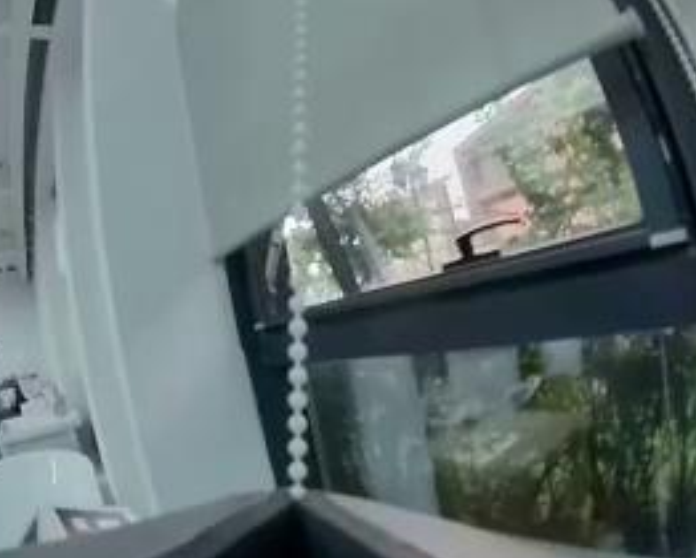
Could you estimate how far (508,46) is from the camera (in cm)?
35.5

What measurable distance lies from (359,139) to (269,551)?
0.478 meters

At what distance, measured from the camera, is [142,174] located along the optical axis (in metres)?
0.710

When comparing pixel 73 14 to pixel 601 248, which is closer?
pixel 601 248

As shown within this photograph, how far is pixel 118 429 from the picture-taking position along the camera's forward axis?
1.279 meters

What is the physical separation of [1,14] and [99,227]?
174.5cm

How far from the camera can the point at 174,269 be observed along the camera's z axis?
720 millimetres

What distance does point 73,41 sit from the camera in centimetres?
147.6

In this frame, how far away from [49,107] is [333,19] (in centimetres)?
236.7

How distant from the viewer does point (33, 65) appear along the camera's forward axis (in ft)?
5.397

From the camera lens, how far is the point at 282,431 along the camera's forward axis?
0.801 meters

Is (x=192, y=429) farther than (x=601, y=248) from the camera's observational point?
Yes

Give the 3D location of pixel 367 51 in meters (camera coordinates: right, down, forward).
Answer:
(0.029, -0.287, 0.471)

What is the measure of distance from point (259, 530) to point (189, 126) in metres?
0.880

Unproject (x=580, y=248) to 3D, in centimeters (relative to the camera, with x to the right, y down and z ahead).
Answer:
(23.2, -3.2, 37.5)

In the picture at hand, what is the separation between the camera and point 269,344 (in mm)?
783

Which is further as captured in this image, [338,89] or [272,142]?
[272,142]
